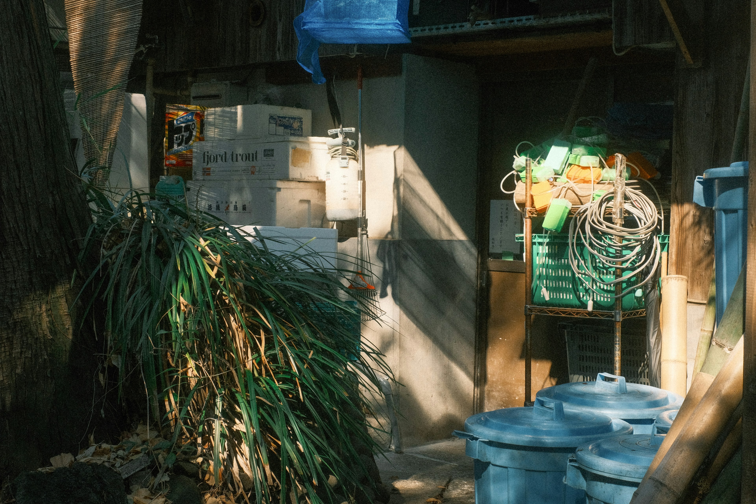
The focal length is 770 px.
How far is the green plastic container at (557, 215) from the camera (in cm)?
566.0
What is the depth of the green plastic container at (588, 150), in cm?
573.4
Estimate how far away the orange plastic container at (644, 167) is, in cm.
574.6
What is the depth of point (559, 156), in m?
5.781
